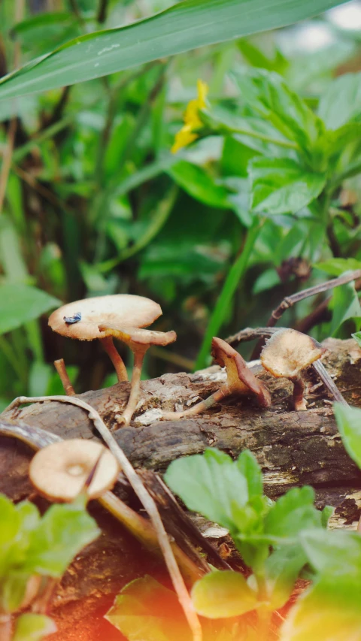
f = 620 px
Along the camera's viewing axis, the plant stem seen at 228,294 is 21.1 cm out.
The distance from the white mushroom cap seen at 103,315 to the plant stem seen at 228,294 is 6.8 cm.
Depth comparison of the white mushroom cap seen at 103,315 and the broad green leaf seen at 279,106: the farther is the broad green leaf.
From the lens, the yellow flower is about 21.3 cm away.
